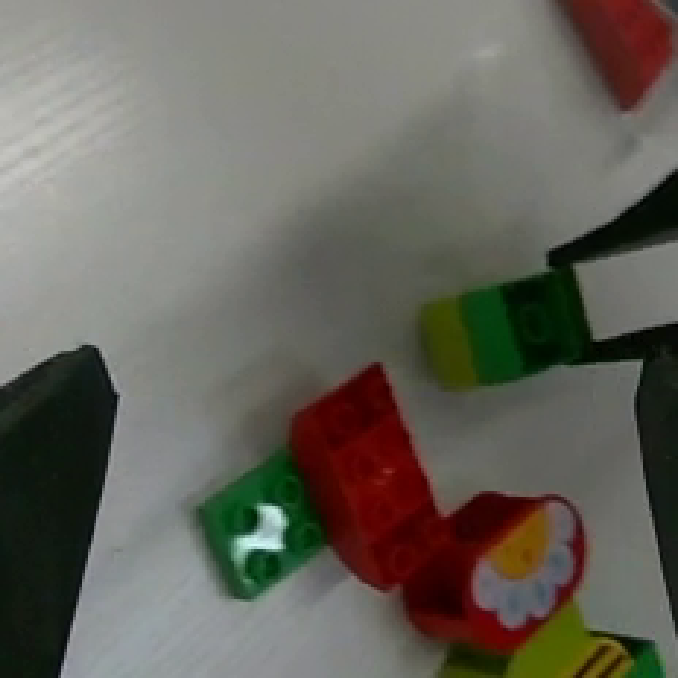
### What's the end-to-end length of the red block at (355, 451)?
0.062 metres

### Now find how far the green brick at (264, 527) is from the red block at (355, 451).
0.035 metres

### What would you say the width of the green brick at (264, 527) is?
0.032 metres

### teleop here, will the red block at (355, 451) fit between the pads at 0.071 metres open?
yes

